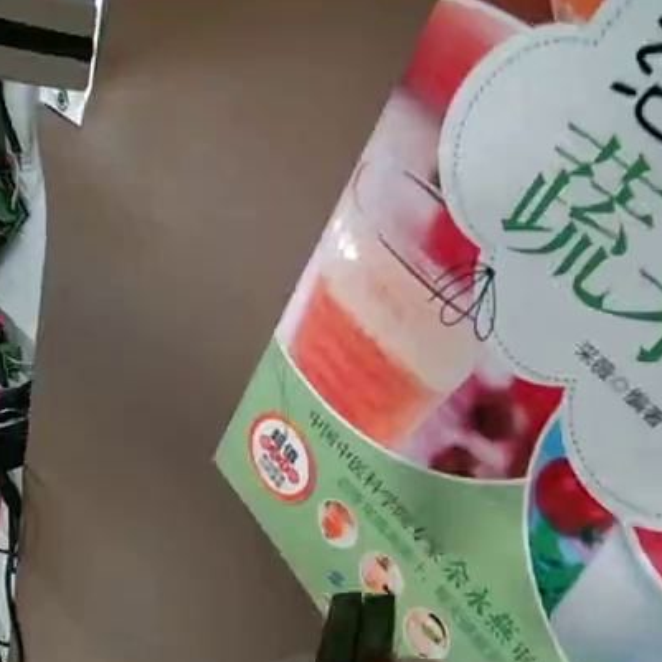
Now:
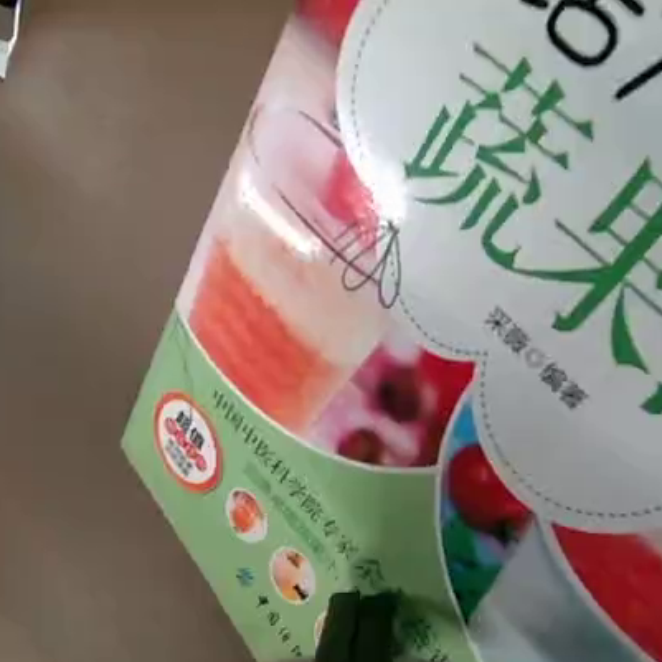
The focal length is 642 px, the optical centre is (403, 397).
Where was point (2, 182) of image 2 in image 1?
[75, 218]
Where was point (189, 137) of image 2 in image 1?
[264, 179]
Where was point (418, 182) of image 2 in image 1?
[515, 235]
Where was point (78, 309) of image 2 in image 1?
[153, 335]
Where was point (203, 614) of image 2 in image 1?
[281, 614]
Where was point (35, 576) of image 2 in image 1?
[108, 583]
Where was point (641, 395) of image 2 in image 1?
out of view
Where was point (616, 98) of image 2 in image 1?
out of view
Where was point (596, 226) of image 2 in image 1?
out of view
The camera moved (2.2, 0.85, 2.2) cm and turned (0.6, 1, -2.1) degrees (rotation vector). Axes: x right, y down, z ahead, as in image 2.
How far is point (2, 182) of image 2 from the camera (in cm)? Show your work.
Same point in image 1: (75, 218)
Lens distortion: small
Corrected for the turn = (75, 218) rotated by (-0.6, -1, 2.1) degrees = (68, 211)
Shift in x = 68 - 2 = 66 px
Pixels from centre = 68 - 403 = -335 px
Depth = (focal length · move right - pixels from centre · move ahead) / shift = (642 · 2.2 - (-335) · 2.2) / 66 = (1412.4 - (-737)) / 66 = 2149.4 / 66 = 32.6 cm
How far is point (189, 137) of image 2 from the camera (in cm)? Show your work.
Same point in image 1: (264, 179)
Lens distortion: small
Corrected for the turn = (264, 179) rotated by (-0.6, -1, 2.1) degrees = (261, 181)
Shift in x = 261 - 189 = 72 px
Pixels from centre = 261 - 403 = -142 px
Depth = (focal length · move right - pixels from centre · move ahead) / shift = (642 · 2.2 - (-142) · 2.2) / 72 = (1412.4 - (-312.4)) / 72 = 1724.8 / 72 = 24.0 cm
